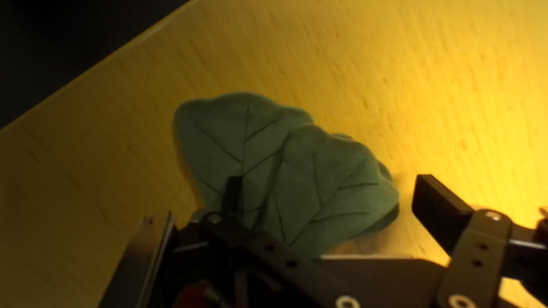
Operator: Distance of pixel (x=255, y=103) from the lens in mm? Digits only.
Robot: 152
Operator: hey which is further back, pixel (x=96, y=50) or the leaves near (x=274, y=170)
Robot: pixel (x=96, y=50)
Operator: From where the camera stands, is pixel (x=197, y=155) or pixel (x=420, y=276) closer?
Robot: pixel (x=420, y=276)
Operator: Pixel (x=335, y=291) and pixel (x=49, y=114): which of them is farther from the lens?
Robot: pixel (x=49, y=114)
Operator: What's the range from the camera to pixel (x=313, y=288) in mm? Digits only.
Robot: 74
